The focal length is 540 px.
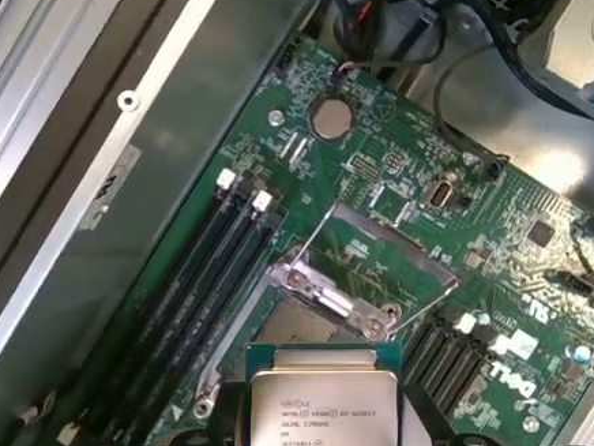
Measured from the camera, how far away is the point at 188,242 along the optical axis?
266 millimetres

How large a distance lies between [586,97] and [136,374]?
0.768 ft

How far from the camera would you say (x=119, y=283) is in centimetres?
25.0

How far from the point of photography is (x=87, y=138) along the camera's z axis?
122mm

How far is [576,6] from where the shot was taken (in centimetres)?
19.6

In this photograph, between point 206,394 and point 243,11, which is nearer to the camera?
point 243,11

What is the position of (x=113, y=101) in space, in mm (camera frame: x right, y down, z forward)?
(-42, -28, 123)

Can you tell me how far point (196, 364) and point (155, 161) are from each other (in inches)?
4.77

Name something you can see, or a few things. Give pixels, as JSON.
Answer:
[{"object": "cpu cover", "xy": [394, 238]}]

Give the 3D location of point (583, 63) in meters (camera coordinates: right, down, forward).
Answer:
(0.102, -0.056, 0.195)

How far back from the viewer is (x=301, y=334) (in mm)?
265

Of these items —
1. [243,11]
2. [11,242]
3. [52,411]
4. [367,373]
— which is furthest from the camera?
[52,411]

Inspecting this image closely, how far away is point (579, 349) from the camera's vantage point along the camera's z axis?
26.8 cm

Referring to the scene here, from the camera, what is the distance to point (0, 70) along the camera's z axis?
29.3 centimetres

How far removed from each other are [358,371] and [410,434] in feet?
0.07

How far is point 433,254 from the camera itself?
0.902 ft

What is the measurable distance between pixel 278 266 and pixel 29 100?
0.17 m

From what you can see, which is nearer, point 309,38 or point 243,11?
point 243,11
